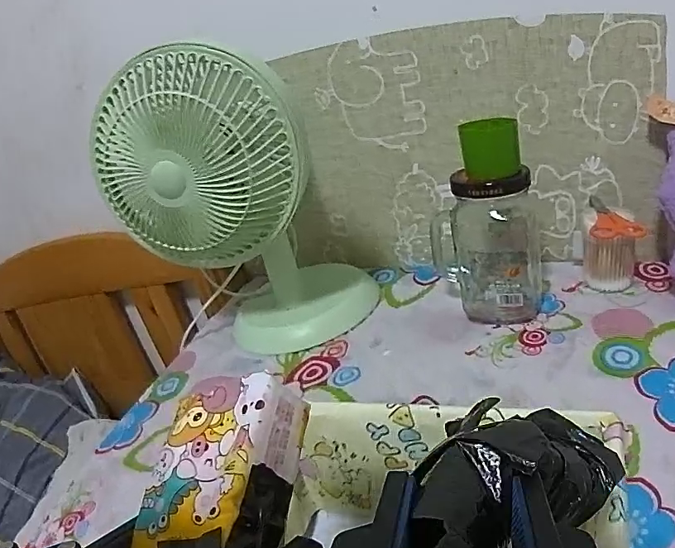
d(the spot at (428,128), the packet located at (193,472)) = 49 cm
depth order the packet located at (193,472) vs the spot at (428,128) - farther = The spot at (428,128)
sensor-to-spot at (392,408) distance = 25 cm
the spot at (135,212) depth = 46 cm
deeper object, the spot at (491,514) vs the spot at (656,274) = The spot at (656,274)
